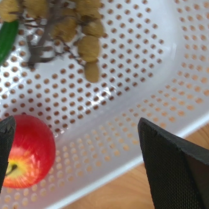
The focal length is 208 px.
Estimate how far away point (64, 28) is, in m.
0.205
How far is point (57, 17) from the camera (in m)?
0.203
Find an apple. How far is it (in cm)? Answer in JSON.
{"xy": [31, 149], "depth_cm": 21.0}
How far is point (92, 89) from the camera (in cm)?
26.6
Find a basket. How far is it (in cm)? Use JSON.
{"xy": [206, 89], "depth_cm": 22.3}
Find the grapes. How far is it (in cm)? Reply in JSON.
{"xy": [72, 17], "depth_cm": 20.6}
